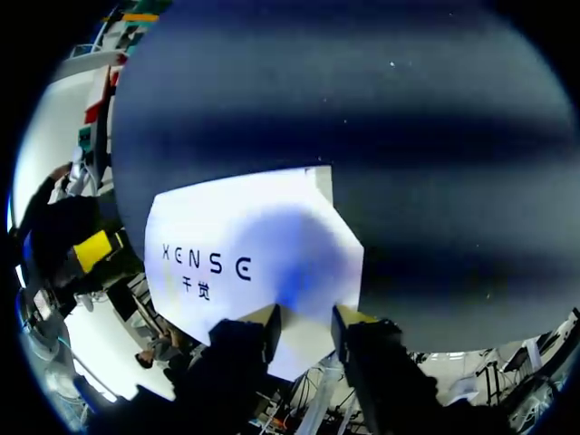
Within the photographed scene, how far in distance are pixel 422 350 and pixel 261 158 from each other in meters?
0.276

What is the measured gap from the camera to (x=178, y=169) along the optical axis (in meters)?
0.202

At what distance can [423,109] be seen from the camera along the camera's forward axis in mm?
90

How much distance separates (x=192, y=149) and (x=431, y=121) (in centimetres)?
23.5

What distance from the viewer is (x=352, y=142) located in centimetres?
12.0

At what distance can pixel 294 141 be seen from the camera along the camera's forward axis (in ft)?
0.447

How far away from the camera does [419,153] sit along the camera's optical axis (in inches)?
4.11

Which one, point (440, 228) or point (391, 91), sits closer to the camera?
point (391, 91)

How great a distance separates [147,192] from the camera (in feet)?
0.866

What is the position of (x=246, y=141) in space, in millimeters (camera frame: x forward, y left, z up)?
(151, 50, 80)

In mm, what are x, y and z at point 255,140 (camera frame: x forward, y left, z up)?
(148, 41, 80)

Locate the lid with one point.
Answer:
(246, 254)

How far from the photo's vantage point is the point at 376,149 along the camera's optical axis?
11.6cm

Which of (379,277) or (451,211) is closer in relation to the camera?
(451,211)

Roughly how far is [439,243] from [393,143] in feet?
0.271

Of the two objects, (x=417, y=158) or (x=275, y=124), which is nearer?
(x=417, y=158)

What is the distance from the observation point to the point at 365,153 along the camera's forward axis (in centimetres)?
12.0

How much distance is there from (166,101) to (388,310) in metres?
0.387
